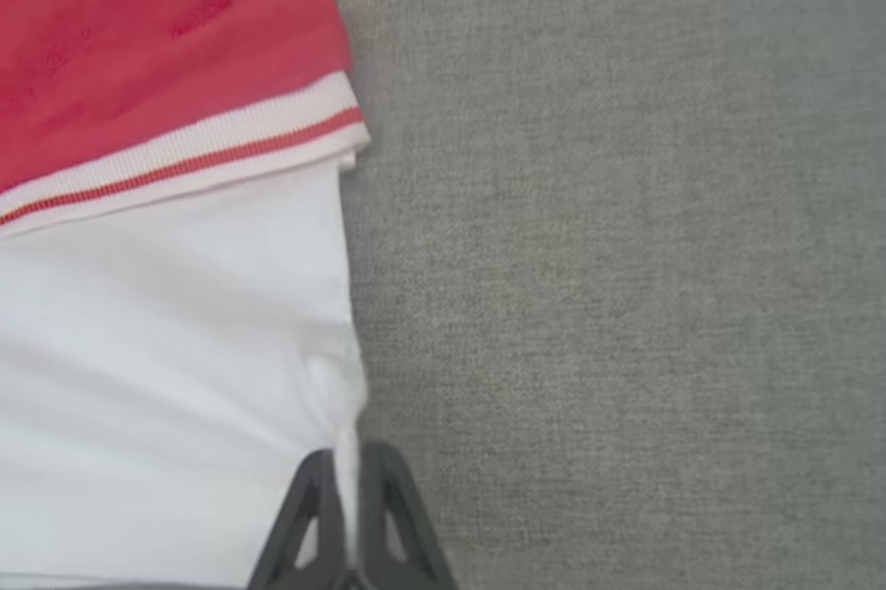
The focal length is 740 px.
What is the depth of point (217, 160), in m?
0.16
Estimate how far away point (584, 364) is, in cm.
14.6
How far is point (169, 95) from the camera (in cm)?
16.6
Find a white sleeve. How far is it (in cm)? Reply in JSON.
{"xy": [103, 402], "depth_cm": 14.9}
